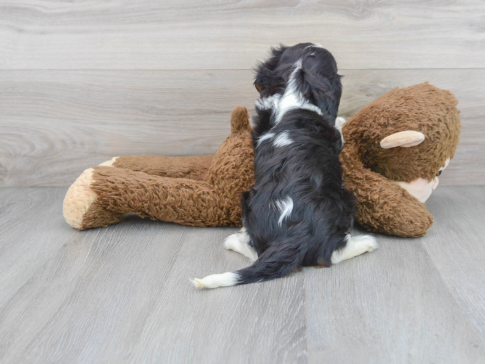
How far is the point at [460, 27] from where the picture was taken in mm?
Looks like 958 mm.
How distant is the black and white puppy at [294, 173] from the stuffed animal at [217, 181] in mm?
approx 139 mm
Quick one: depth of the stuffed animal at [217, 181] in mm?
843 mm from the camera.
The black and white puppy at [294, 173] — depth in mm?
Estimated at 750 mm.
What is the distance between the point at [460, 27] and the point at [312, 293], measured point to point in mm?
Best guess: 489 mm.
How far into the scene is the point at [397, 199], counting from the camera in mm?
The camera is 821 mm from the point at [397, 199].
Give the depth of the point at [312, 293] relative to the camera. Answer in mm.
690 mm.
